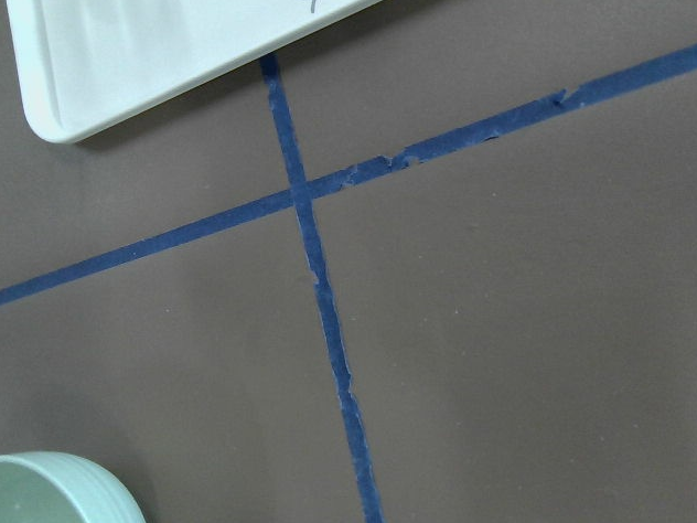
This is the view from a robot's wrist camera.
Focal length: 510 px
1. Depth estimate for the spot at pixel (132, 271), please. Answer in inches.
12.1 in
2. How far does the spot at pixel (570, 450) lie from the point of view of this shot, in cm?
22.1 cm
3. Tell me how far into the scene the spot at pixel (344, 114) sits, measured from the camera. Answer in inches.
10.2 in
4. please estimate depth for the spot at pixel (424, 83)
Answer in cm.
24.5 cm
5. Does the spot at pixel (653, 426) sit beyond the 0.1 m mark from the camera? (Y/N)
Y
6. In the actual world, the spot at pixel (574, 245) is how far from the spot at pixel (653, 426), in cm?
8.1 cm
